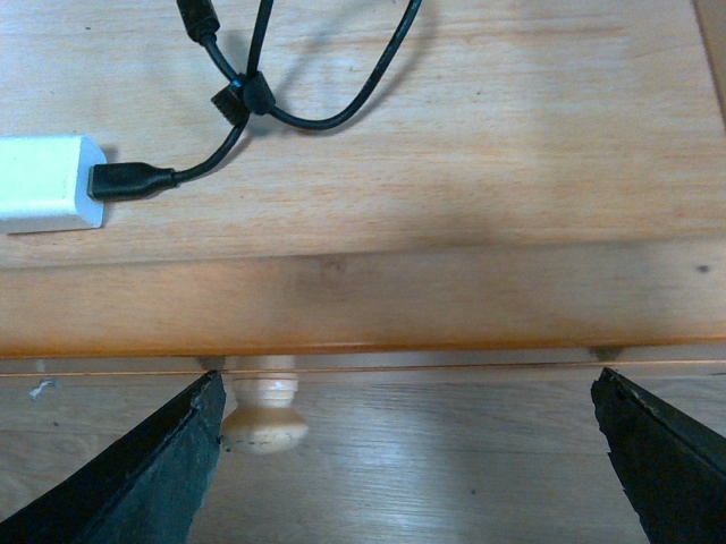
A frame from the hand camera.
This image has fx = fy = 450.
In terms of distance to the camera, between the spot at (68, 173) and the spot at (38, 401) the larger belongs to the spot at (38, 401).
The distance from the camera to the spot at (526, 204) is 16.9 centimetres.
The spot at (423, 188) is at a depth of 17.4 centimetres.
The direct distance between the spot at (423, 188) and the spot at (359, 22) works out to 8.9 centimetres.
